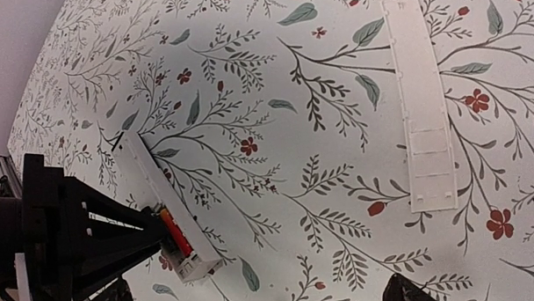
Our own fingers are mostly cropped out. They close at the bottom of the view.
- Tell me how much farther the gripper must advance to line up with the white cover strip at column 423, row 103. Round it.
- 4 inches
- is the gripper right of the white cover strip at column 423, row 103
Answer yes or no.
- No
